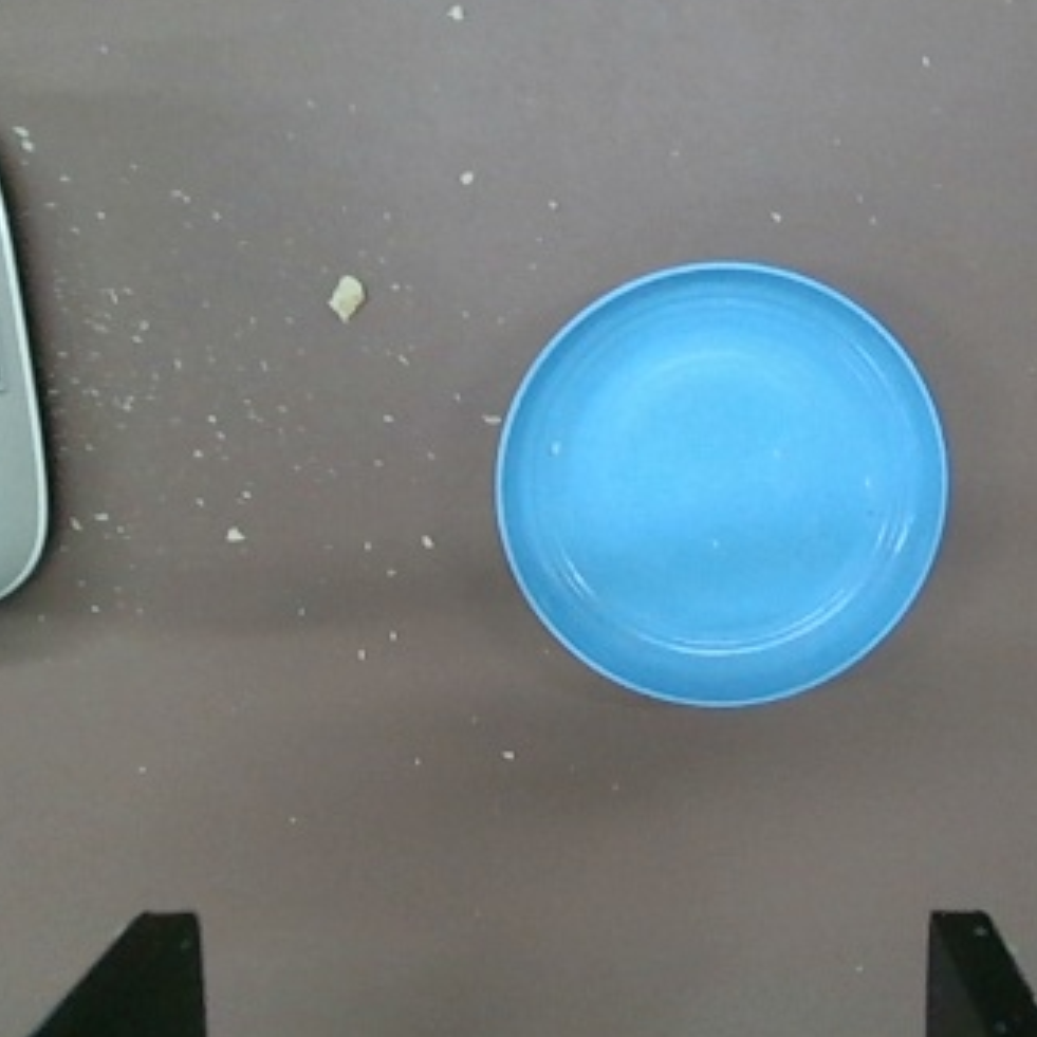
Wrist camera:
How much is the width of the blue plate at (724, 451) (centimetres)? Leave out the unit.
19.8
At what distance from the camera does the blue plate at (724, 451) appear (centimetres)? Leave out the unit.
55.5
